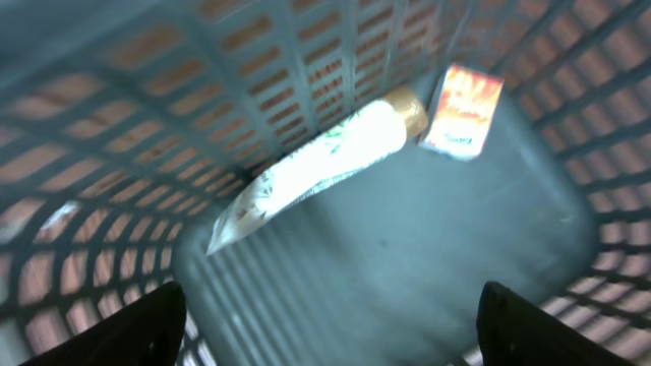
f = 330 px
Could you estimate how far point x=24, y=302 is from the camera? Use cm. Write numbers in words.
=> Seventeen centimetres
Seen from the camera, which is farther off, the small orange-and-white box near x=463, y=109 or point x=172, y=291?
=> The small orange-and-white box near x=463, y=109
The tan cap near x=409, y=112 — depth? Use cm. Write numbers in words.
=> Twenty-nine centimetres
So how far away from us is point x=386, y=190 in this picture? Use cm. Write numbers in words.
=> Thirty-two centimetres
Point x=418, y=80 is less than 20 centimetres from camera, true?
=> Nope
